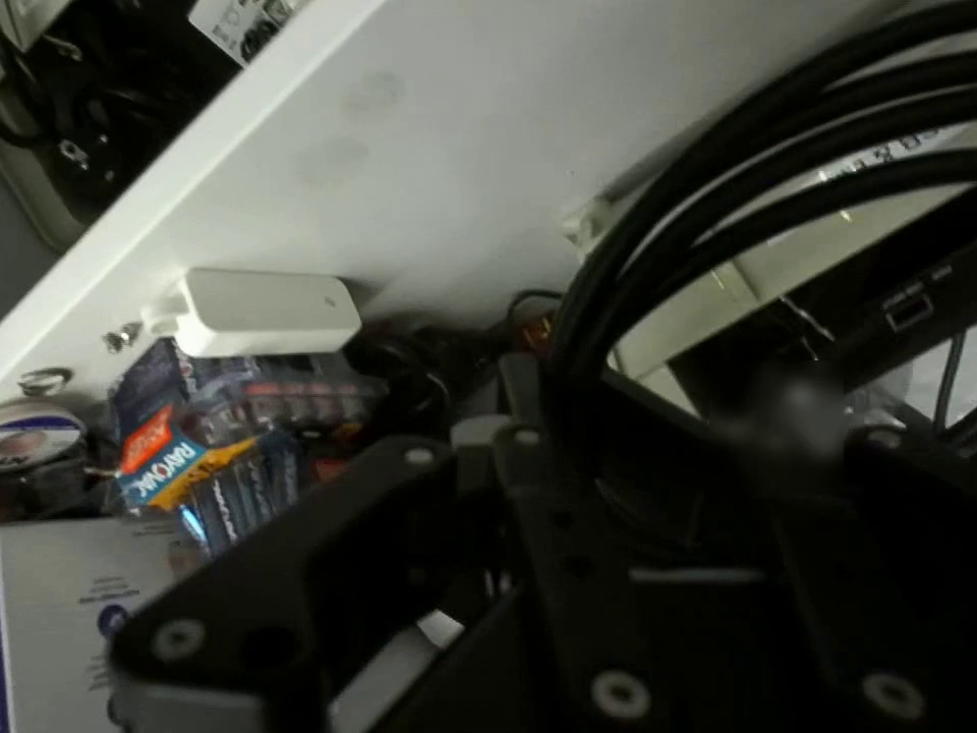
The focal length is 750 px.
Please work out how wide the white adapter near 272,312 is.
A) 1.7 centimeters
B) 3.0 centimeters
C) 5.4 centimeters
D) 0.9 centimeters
B
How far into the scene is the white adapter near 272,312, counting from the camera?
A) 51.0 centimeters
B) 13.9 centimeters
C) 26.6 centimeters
C
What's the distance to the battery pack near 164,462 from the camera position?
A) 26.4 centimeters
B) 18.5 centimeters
A
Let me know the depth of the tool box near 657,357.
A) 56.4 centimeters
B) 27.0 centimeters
B
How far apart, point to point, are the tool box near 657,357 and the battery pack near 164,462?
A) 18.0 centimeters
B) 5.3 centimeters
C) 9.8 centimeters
A
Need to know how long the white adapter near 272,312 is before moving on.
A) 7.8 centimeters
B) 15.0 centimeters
A
